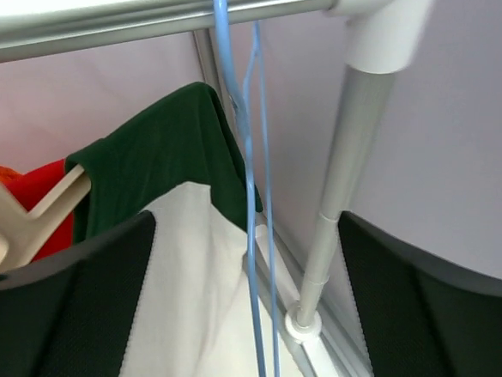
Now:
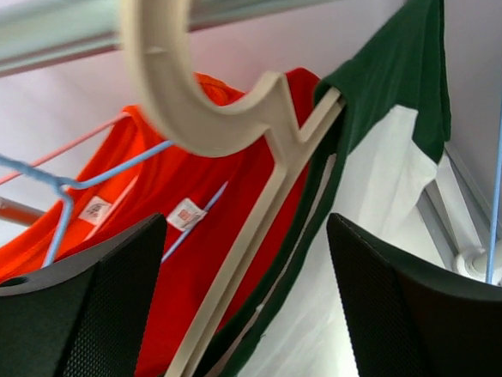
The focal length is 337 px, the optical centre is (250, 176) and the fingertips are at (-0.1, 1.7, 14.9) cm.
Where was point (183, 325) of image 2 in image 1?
out of view
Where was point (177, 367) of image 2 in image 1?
out of view
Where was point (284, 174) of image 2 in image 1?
[6, 252]
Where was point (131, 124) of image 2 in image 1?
out of view
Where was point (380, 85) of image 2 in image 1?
[149, 162]
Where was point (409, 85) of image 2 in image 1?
[195, 163]
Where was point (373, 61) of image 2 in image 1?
[127, 141]
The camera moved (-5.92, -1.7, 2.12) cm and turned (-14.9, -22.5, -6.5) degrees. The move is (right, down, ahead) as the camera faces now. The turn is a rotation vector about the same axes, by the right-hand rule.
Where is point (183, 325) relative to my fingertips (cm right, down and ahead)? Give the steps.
Match in image 1: out of view, so can't triangulate
Estimated depth ~ 29.8 cm
Right of the camera = (x - centre x) * depth / focal length = (183 - 250) * 29.8 / 337 = -5.9 cm
Down from the camera = (y - centre y) * depth / focal length = (325 - 176) * 29.8 / 337 = 13.2 cm
From the fingertips = (right, down, depth) - fingertips = (-5.9, 13.2, 29.8) - (-0.1, 1.7, 14.9) = (-5.8, 11.5, 14.9) cm
Would closing now pinch that exact spot? no
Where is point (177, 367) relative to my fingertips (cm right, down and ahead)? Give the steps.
Match in image 1: out of view, so can't triangulate
Estimated depth ~ 14.6 cm
Right of the camera = (x - centre x) * depth / focal length = (177 - 250) * 14.6 / 337 = -3.2 cm
Down from the camera = (y - centre y) * depth / focal length = (367 - 176) * 14.6 / 337 = 8.3 cm
From the fingertips = (right, down, depth) - fingertips = (-3.2, 8.3, 14.6) - (-0.1, 1.7, 14.9) = (-3.1, 6.6, -0.3) cm
Would closing now pinch that exact spot? no
